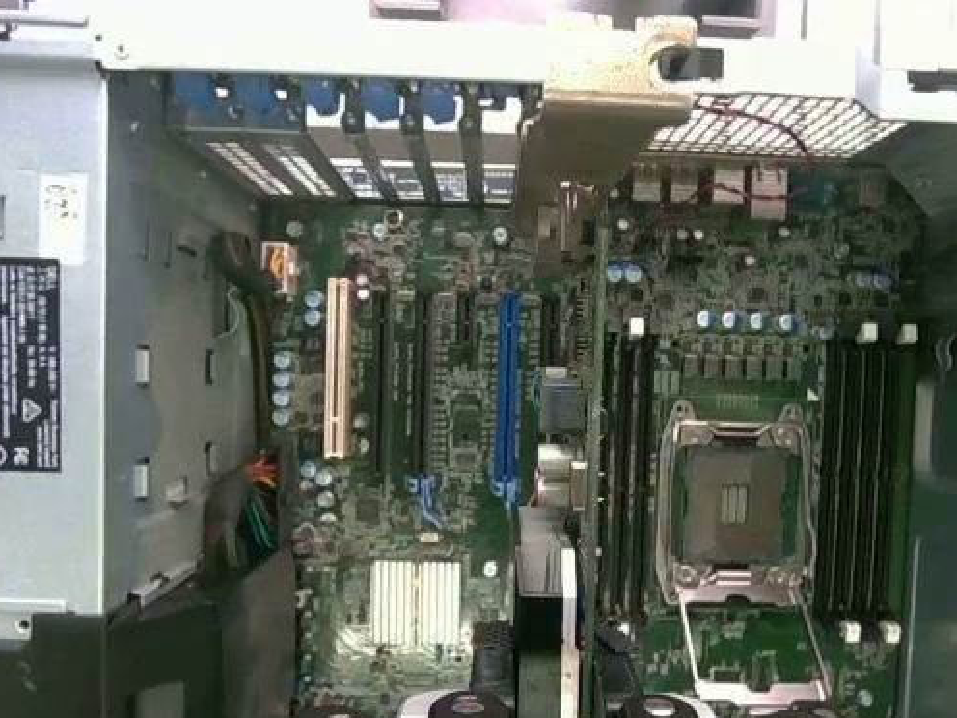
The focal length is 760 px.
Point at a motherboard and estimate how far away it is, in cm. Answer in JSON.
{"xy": [440, 361], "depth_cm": 37.4}
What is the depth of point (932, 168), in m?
0.301
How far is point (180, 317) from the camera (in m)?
0.284
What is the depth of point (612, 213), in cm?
37.2
